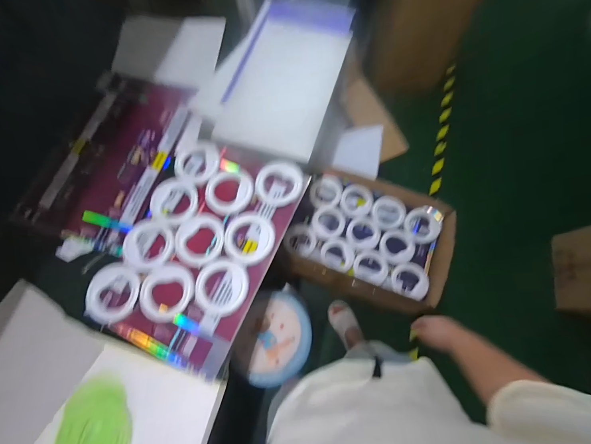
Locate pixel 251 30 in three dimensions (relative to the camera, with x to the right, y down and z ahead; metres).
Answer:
(-0.159, -0.699, 0.936)

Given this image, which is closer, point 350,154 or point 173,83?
point 173,83

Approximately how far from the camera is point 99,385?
0.591 m

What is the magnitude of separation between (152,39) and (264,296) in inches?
43.88

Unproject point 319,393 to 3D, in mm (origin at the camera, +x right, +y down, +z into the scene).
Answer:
(36, 256, 384)

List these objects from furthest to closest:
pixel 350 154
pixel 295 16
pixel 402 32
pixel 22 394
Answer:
pixel 402 32
pixel 350 154
pixel 295 16
pixel 22 394

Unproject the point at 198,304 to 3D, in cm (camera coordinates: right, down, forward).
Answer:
(-24.2, 20.6, 64.0)

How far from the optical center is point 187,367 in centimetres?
59.9

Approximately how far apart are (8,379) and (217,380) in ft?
1.977

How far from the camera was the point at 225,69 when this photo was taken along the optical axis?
2.927ft

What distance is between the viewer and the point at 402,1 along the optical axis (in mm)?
1413

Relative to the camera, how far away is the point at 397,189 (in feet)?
3.536

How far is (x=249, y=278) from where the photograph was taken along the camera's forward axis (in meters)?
0.649

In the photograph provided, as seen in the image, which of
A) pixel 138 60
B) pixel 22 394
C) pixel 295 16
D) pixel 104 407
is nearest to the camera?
pixel 104 407

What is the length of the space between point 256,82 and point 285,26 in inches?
9.27

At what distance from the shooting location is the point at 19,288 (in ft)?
2.243

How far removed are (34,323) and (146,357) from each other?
38.6 centimetres

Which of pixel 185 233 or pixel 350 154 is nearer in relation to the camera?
pixel 185 233

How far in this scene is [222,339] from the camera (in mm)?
612

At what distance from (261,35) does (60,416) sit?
4.030 ft

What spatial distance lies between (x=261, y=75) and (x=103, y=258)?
0.746 metres

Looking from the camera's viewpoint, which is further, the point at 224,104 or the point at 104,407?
the point at 224,104

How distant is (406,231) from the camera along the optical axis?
1038mm
